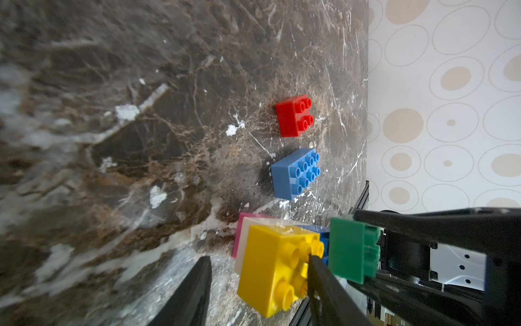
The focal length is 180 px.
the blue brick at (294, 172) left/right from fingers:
right 3.2 cm
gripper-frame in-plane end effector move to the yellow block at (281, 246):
right 1.1 cm, up 1.8 cm
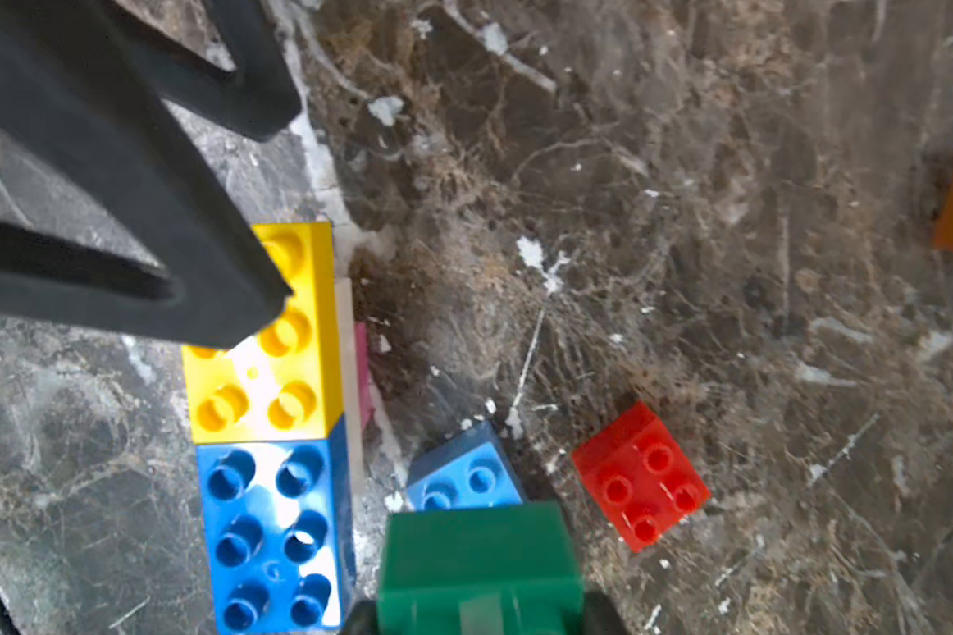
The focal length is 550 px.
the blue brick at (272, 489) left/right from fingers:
left 5.1 cm
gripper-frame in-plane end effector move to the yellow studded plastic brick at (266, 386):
left 5.1 cm, up 1.7 cm
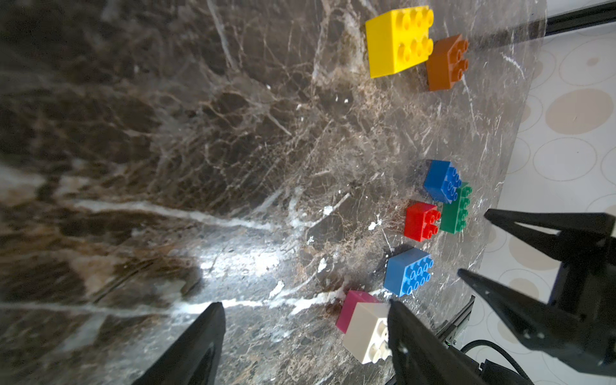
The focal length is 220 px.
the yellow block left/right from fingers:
right 6.1 cm
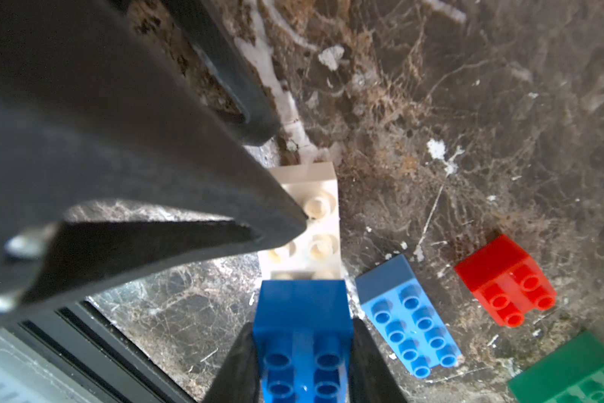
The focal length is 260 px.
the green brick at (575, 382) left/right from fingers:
right 17.0 cm
